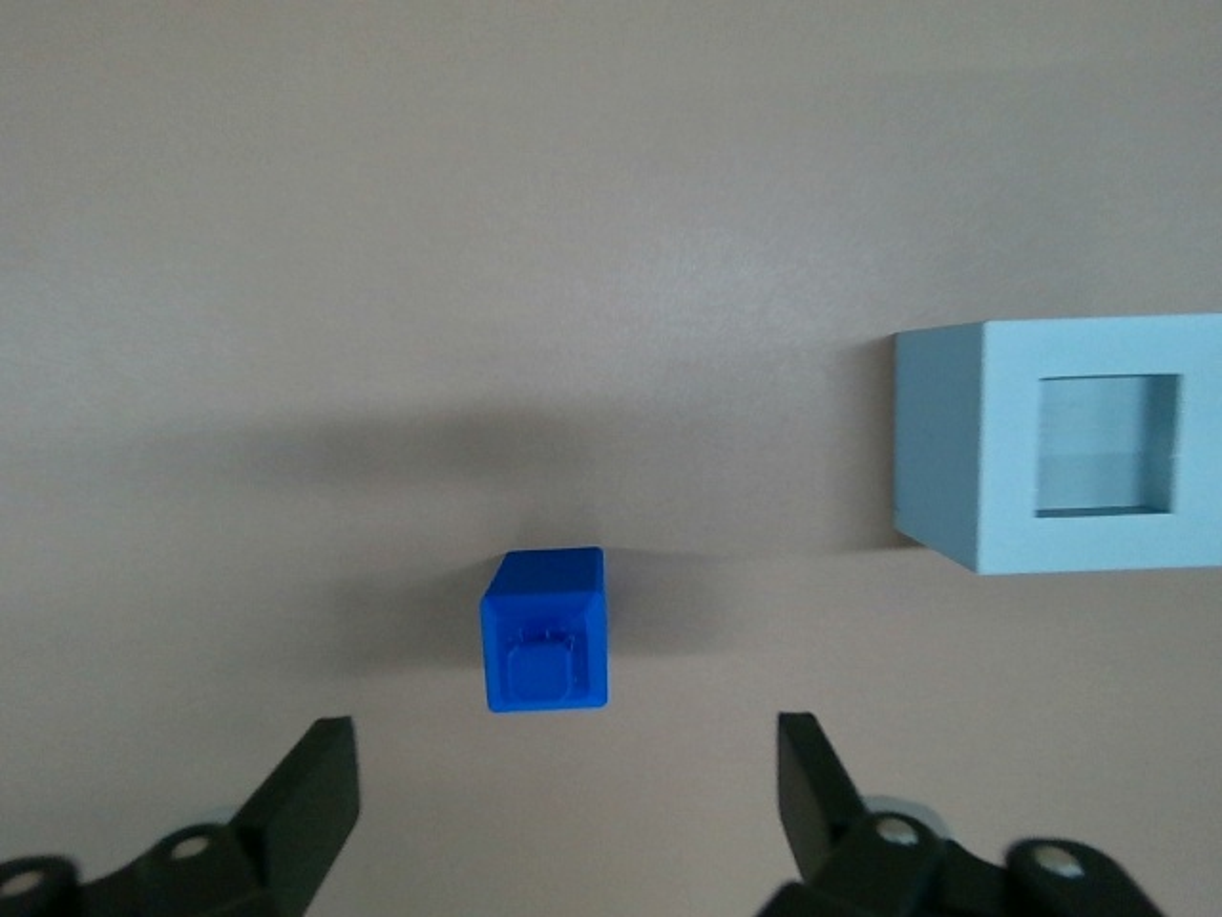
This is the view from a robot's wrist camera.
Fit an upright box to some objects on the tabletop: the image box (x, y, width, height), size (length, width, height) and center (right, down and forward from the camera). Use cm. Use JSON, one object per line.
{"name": "blue block", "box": [481, 546, 128, 167], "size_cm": [4.6, 4.4, 7.6], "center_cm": [-2.4, 6.4, 30.0]}

